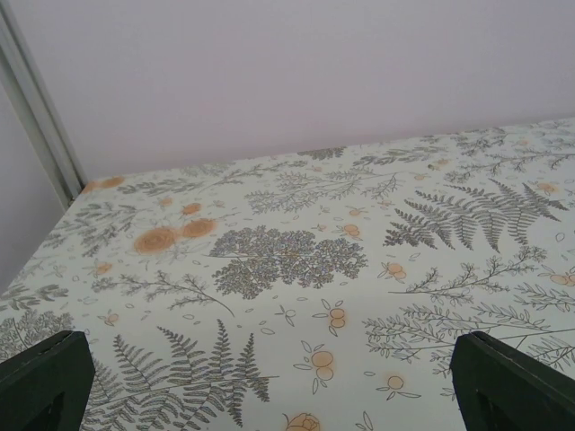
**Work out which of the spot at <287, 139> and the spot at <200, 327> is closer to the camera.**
the spot at <200, 327>

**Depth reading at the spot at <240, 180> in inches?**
around 17 inches

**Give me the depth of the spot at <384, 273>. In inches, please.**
around 11 inches

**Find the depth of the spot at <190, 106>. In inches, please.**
around 18 inches

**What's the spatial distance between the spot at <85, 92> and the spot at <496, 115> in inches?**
around 19 inches

